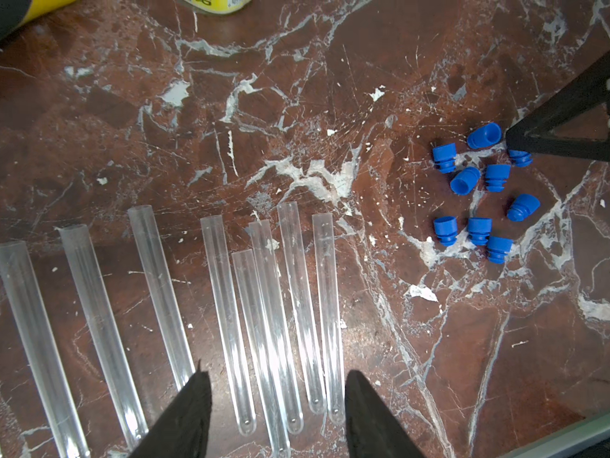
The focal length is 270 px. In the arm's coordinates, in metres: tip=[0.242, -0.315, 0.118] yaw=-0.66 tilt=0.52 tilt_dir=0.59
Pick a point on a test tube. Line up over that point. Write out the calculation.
Test tube: pixel (13, 260)
Where the gripper would land: (251, 311)
Offset right in the image ≈ -0.156 m
Offset up in the image ≈ 0.038 m
Image right, in the arm's axes = (cos(yaw), sin(yaw)) = (cos(-0.66), sin(-0.66)) = (0.790, -0.613)
Image up, in the arm's axes = (-sin(yaw), cos(yaw)) = (0.613, 0.790)
Move = offset right * image right + offset up * image up = -0.156 * (0.790, -0.613) + 0.038 * (0.613, 0.790) = (-0.100, 0.126) m
Goal = tip + move = (0.242, -0.315) + (-0.100, 0.126) = (0.142, -0.189) m
Length of the move = sqrt((-0.100)^2 + 0.126^2) = 0.161 m
Lined up before moving (within 0.02 m)? 0.161 >= 0.02, so no
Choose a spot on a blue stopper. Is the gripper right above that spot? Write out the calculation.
Blue stopper: pixel (525, 204)
Where the gripper would land: (251, 311)
Offset right in the image ≈ 0.229 m
Offset up in the image ≈ 0.078 m
Image right, in the arm's axes = (cos(yaw), sin(yaw)) = (cos(-0.66), sin(-0.66)) = (0.790, -0.613)
Image up, in the arm's axes = (-sin(yaw), cos(yaw)) = (0.613, 0.790)
Move = offset right * image right + offset up * image up = 0.229 * (0.790, -0.613) + 0.078 * (0.613, 0.790) = (0.229, -0.079) m
Goal = tip + move = (0.242, -0.315) + (0.229, -0.079) = (0.471, -0.394) m
Length of the move = sqrt(0.229^2 + (-0.079)^2) = 0.242 m
Lined up (within 0.02 m)? 0.242 >= 0.02, so no
